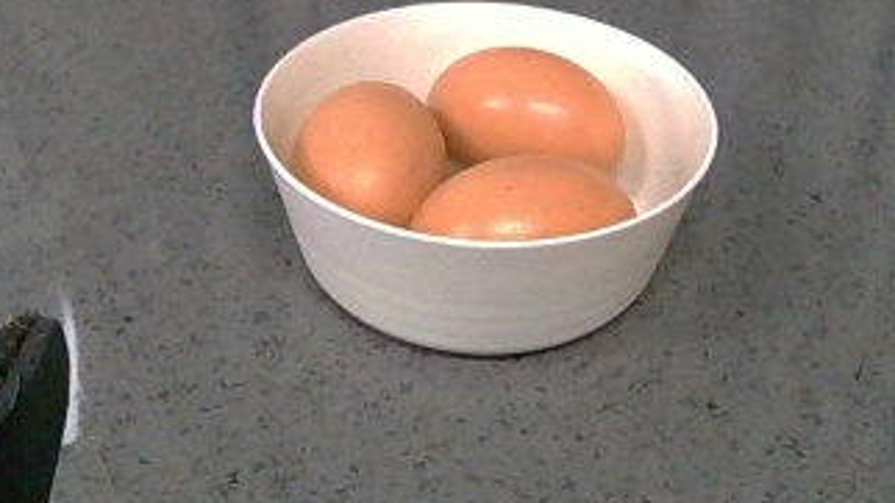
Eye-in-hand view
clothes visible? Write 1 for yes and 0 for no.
0
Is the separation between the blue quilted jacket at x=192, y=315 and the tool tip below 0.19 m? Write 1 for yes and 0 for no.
Not visible.
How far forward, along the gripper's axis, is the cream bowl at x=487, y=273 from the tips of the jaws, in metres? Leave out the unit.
0.116
